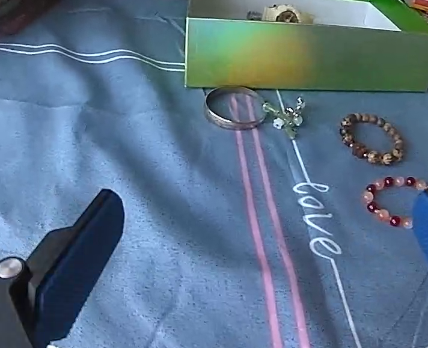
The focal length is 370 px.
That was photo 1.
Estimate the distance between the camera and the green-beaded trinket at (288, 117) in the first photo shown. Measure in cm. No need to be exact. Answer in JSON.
{"result_cm": 31}
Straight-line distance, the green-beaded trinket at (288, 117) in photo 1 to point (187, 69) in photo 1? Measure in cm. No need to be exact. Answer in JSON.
{"result_cm": 10}
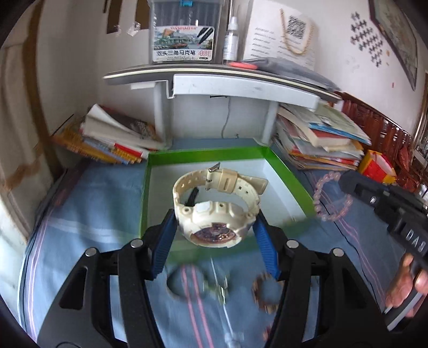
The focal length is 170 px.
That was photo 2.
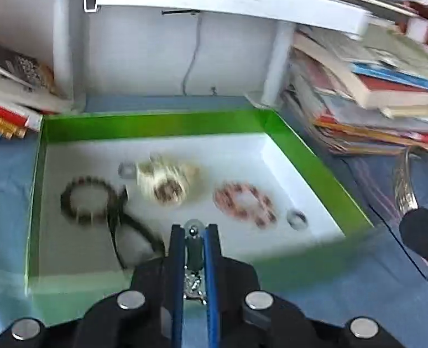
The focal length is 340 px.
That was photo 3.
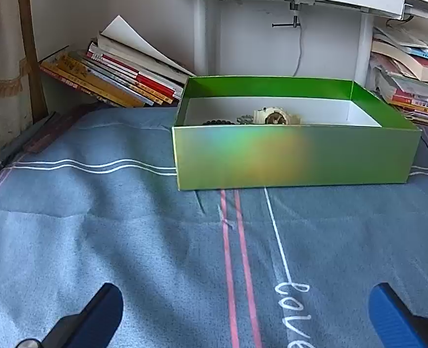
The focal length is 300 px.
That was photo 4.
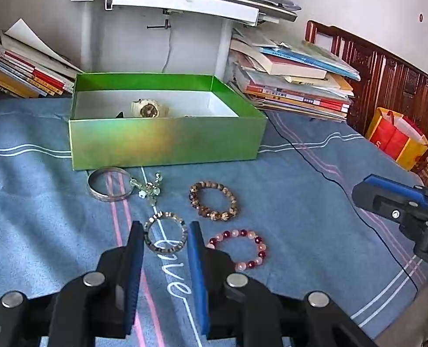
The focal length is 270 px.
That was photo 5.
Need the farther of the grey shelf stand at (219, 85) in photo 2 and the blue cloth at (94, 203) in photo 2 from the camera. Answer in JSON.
{"result": "blue cloth"}
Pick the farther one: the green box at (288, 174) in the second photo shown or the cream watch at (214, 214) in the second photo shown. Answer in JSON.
{"result": "green box"}
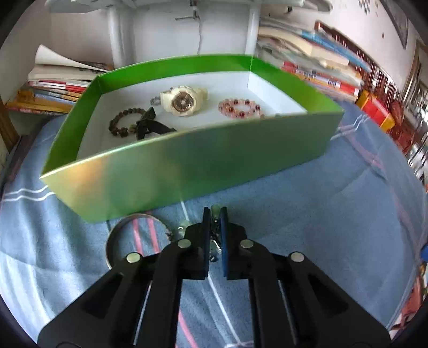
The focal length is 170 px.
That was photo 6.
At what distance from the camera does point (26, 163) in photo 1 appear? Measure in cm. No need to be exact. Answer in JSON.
{"result_cm": 27}
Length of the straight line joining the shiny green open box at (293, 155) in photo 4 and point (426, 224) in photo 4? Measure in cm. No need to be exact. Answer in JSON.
{"result_cm": 16}
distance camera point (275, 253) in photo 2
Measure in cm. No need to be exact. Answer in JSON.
{"result_cm": 7}
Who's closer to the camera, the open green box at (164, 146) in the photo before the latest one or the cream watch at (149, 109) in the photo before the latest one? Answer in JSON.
{"result": "open green box"}
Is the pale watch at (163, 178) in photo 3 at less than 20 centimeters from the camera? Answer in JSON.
{"result": false}
